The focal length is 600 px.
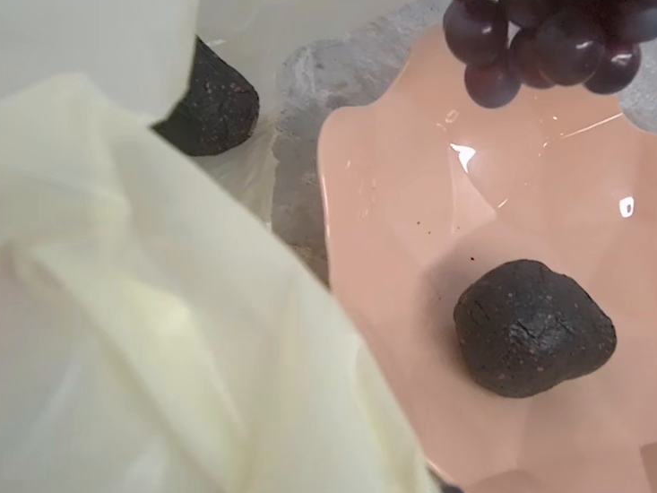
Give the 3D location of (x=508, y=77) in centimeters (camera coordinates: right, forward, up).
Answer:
(5.0, 15.6, 4.3)

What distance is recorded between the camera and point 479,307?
26.0 centimetres

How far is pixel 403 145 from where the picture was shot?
0.302 m

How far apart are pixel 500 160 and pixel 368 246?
11.0 cm

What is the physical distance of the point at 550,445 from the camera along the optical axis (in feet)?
0.885

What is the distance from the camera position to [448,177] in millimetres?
325

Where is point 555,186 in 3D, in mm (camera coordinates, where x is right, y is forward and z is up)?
(140, 349, 34)

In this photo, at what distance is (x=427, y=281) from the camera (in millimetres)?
304

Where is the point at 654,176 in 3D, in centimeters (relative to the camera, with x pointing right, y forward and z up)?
(20.1, 33.8, 3.9)

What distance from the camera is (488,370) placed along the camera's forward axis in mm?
260

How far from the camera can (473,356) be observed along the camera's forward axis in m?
0.263

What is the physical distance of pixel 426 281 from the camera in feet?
0.997

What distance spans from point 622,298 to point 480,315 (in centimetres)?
12.3

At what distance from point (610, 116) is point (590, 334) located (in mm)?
149

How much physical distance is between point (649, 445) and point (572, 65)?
207 mm

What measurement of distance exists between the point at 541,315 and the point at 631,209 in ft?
0.471

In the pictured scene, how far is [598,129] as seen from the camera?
348 millimetres

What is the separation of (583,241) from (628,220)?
0.118 feet
